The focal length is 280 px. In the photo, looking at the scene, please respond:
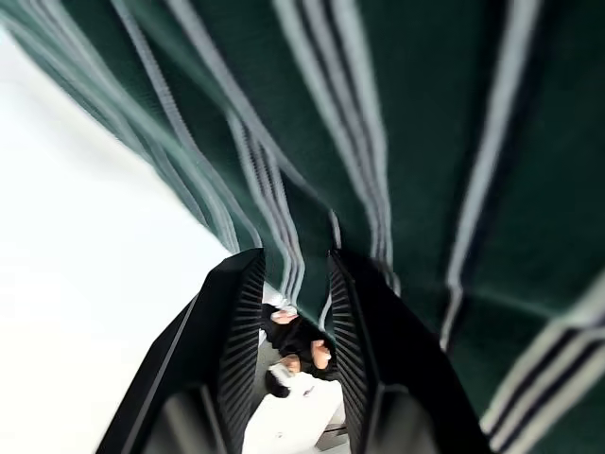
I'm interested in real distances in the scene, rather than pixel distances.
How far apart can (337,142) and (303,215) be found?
0.108 feet

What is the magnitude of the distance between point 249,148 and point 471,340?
0.268ft

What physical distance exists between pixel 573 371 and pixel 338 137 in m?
0.07

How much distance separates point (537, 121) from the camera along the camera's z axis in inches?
1.74

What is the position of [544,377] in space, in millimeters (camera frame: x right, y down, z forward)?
(56, 32, 67)

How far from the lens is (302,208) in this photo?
9.2cm

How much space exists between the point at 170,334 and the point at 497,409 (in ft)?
0.29

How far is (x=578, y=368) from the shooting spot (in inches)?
2.41

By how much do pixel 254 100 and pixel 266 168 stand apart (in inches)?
0.86

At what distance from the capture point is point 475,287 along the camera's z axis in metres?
0.07

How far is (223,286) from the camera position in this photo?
0.226 feet

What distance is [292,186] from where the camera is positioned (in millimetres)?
87

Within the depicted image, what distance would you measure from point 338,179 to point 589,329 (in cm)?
6.2

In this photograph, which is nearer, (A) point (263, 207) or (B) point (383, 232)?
(B) point (383, 232)

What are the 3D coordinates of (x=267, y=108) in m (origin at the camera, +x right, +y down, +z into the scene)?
(-0.009, -0.033, 0.069)

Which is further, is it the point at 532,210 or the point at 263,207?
the point at 263,207

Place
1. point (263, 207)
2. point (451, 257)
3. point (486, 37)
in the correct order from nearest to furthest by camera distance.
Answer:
point (486, 37) < point (451, 257) < point (263, 207)

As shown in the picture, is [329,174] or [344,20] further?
[329,174]

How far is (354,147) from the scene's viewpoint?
6.5 centimetres

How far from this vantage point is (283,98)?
0.07 m

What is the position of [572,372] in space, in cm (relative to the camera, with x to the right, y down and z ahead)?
(5.9, 2.8, 6.2)

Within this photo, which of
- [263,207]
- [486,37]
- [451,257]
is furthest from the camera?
[263,207]

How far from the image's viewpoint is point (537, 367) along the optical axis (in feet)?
0.22
